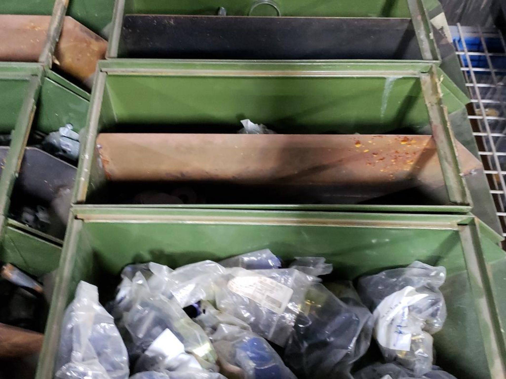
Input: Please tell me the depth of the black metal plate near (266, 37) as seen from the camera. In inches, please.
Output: approximately 22.6 in
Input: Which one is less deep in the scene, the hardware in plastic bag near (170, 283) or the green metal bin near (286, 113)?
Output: the hardware in plastic bag
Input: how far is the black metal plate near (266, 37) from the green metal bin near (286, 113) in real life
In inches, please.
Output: approximately 2.9 in
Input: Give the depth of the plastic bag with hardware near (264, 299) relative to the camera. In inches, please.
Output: approximately 18.5 in
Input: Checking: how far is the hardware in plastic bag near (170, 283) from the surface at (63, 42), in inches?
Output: approximately 10.9 in
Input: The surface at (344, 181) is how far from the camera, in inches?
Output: approximately 21.5 in
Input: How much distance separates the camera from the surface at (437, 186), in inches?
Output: approximately 21.1 in
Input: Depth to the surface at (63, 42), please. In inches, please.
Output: approximately 23.9 in
